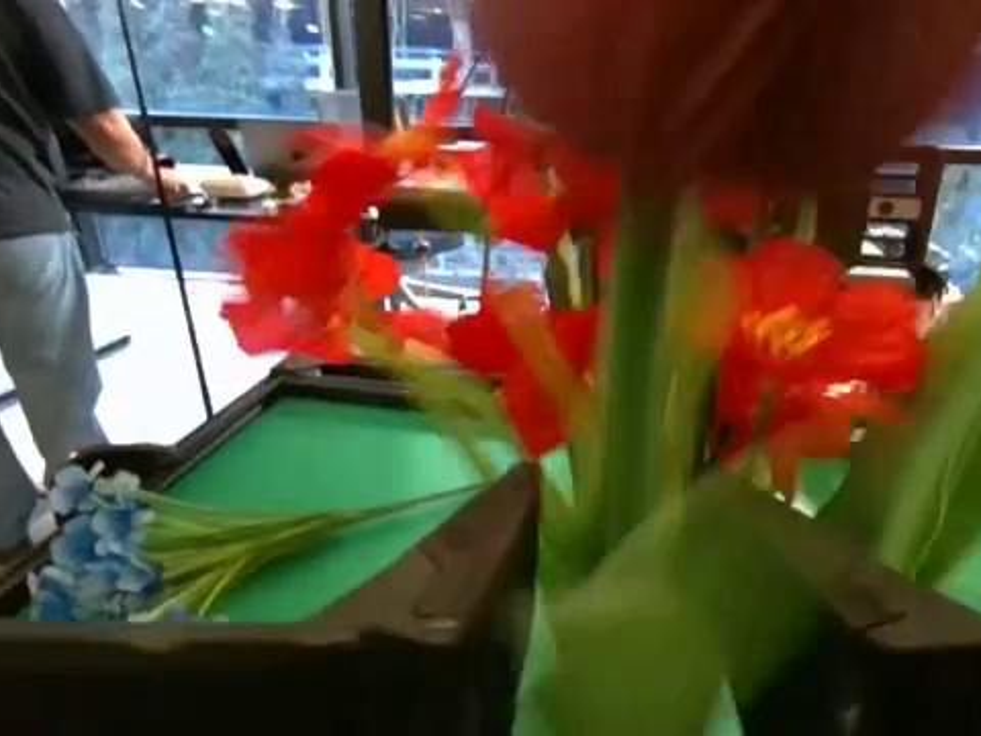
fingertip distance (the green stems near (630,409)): 1.6 cm
